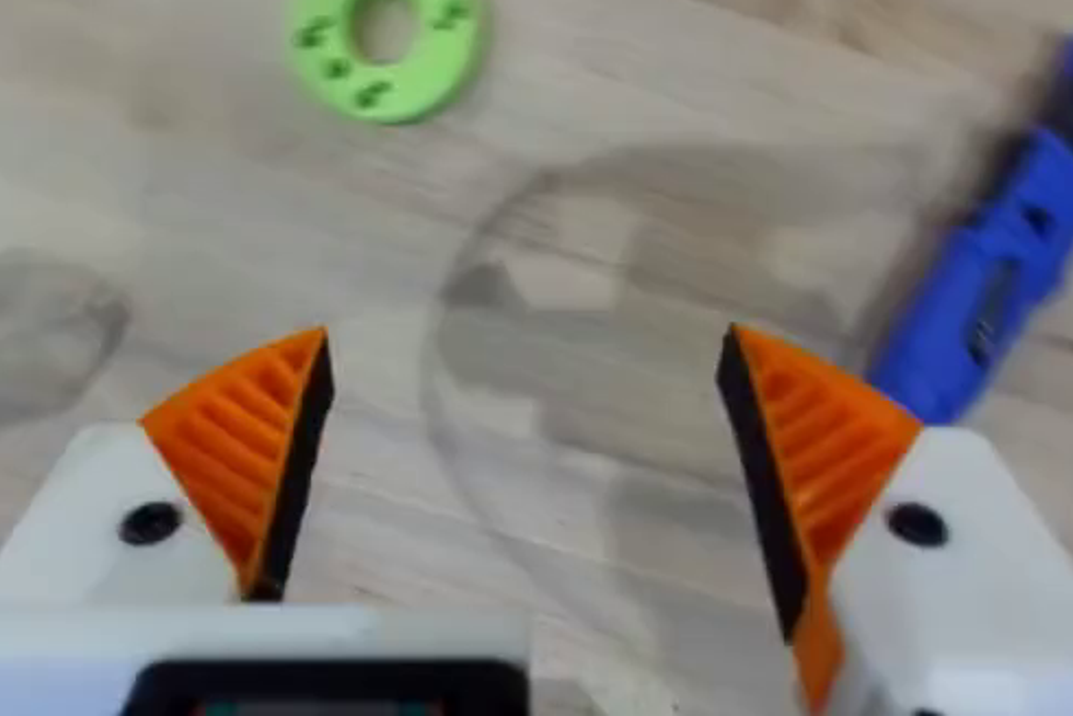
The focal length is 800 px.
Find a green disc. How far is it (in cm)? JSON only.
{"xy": [386, 25], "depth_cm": 38.6}
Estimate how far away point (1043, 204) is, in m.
0.348
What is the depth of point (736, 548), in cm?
41.6
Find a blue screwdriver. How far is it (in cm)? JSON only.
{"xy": [1008, 257], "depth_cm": 34.9}
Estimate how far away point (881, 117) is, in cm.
38.3
